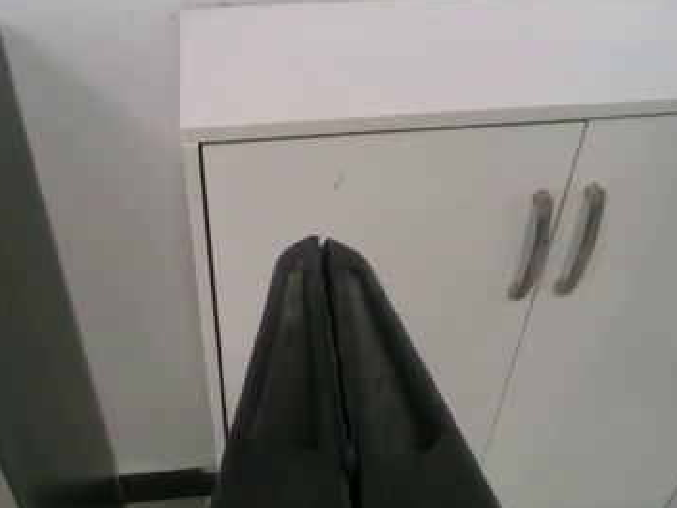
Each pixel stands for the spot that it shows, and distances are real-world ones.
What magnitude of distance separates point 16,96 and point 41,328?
7.97 inches

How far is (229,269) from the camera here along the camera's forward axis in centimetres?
36.6

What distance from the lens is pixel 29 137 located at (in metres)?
0.544

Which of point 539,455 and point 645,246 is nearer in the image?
point 645,246

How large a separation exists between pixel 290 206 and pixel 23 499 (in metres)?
0.326

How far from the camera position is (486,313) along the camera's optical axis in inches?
17.27

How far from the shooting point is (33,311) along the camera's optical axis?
513 millimetres

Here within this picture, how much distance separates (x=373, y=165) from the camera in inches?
13.76

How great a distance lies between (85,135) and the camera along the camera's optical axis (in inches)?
21.88

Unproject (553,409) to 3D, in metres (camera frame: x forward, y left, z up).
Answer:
(0.517, -0.168, -0.124)

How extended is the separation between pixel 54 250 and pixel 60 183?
0.232ft

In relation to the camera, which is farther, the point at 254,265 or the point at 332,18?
the point at 332,18

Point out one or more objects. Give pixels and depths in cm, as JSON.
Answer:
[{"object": "white cabinet", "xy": [428, 298], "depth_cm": 41.8}]

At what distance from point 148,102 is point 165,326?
0.866 feet

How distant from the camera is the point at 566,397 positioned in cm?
51.0

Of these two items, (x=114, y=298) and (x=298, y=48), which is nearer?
(x=298, y=48)

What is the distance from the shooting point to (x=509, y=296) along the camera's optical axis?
17.01 inches

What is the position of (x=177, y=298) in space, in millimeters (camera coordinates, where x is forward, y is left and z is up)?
(676, 178, -48)
